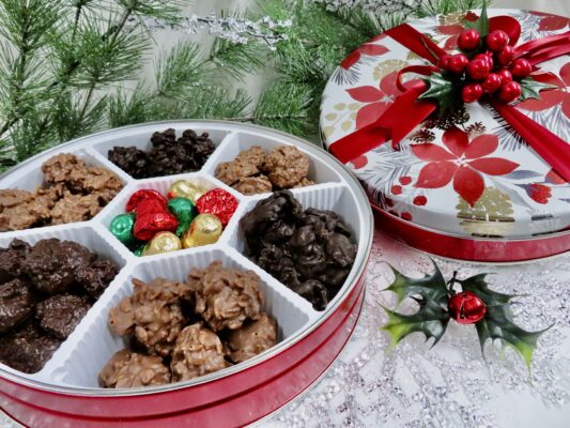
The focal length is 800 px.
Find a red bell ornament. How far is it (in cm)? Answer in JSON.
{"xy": [466, 307], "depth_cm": 51.2}
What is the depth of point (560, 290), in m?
0.553
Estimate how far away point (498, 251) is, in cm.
55.8
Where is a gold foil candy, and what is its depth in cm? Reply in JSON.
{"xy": [185, 190], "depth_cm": 57.2}
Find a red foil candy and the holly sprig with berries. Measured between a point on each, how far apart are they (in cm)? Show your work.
Red foil candy: at (154, 225), depth: about 54.0 cm
Holly sprig with berries: at (459, 310), depth: about 51.4 cm
Difference across the image: about 20.8 cm
Depth difference = 54.0 - 51.4 = 2.6 cm
Straight-line distance = sqrt(difference across the image^2 + depth difference^2) = sqrt(20.8^2 + 2.6^2) = 21.0 cm
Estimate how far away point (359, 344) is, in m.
0.529
